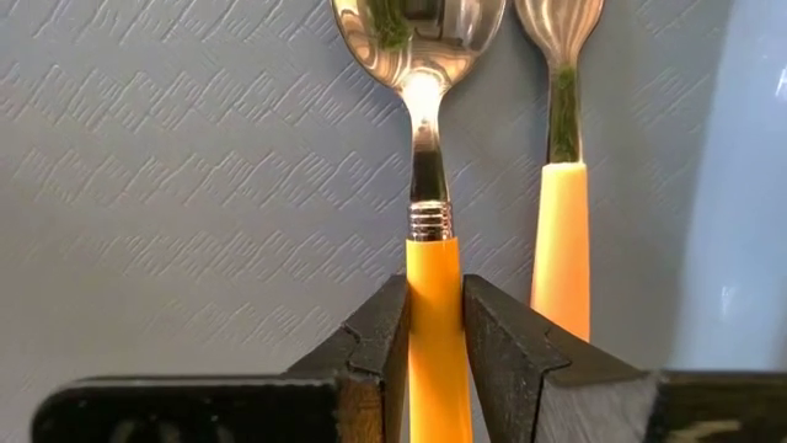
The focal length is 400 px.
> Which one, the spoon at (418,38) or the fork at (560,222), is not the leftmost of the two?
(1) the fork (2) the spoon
1
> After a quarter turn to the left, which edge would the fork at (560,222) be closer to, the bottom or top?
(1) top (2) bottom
1
